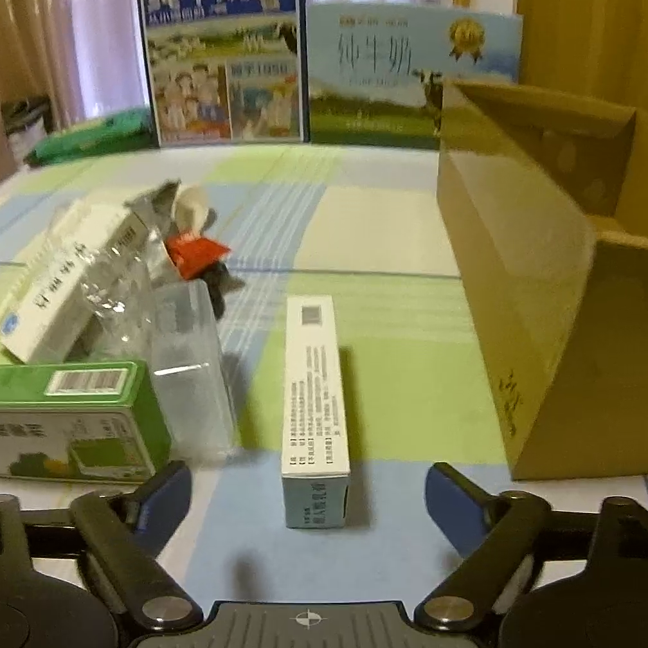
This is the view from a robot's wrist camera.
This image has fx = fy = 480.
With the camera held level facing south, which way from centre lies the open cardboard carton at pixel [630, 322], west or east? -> west
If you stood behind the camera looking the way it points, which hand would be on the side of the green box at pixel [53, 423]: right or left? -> left
